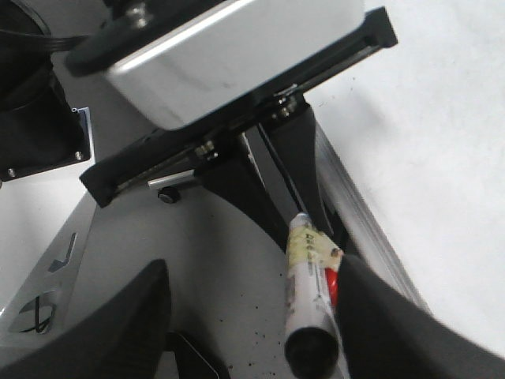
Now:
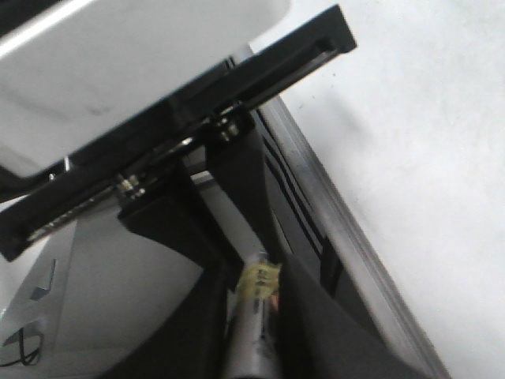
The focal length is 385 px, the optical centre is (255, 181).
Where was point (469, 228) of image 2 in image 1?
[467, 215]
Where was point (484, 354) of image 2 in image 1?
[474, 318]
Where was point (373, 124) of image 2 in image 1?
[388, 124]
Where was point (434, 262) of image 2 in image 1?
[435, 243]
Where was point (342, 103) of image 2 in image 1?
[360, 103]
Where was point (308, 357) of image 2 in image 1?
on the gripper
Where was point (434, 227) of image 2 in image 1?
[437, 213]
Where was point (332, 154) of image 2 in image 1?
[349, 148]
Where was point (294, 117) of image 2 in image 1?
[314, 114]
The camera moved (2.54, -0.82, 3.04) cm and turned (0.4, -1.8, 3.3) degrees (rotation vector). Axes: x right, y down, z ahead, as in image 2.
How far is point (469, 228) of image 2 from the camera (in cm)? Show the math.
Match in image 1: (467, 215)
Lens distortion: small
Without the rotation = (467, 215) rotated by (-0.4, 1.8, -3.3) degrees = (485, 206)
Shift in y = 206 - 228 = -22 px
Pixels from centre = 206 - 181 = 25 px
Depth = (focal length * move down - pixels from centre * move ahead) / shift = (385 * (-0.82) - 25 * 3.04) / (-22) = (-315.7 - 76) / (-22) = -391.7 / (-22) = 17.8 cm
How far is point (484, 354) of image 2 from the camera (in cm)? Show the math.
Match in image 1: (474, 318)
Lens distortion: small
Without the rotation = (474, 318) rotated by (-0.4, 1.8, -3.3) degrees = (499, 310)
Shift in y = 310 - 354 = -44 px
Pixels from centre = 310 - 181 = 129 px
Depth = (focal length * move down - pixels from centre * move ahead) / shift = (385 * (-0.82) - 129 * 3.04) / (-44) = (-315.7 - 392.16) / (-44) = -707.86 / (-44) = 16.1 cm
